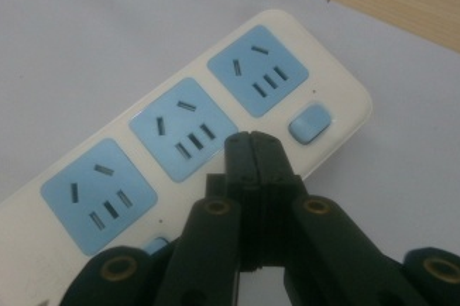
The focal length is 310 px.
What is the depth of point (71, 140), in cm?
15.3
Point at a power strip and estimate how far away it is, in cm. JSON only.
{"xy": [267, 83], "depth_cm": 13.4}
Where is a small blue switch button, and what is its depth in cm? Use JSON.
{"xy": [309, 124], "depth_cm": 12.9}
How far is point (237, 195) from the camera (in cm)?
7.7
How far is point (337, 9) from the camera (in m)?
0.18
